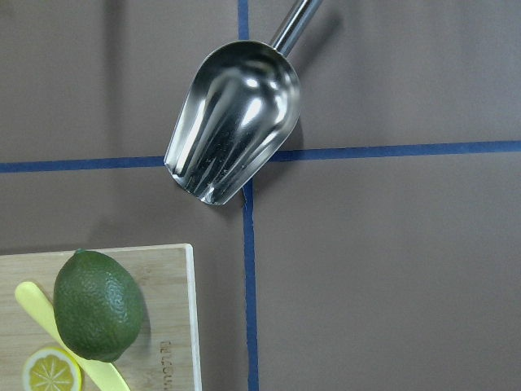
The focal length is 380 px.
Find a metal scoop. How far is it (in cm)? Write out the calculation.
Position in the image: (232, 130)
Endpoints: (198, 69), (297, 119)
Span in the image = sqrt((297 - 198)**2 + (119 - 69)**2) = 111 px
Real span ~ 9.6 cm
Distance = focal length * real span / span in the image = 380 * 9.6 / 111 = 32.9 cm
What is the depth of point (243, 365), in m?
0.353
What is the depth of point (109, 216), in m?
0.366
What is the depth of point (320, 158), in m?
0.356
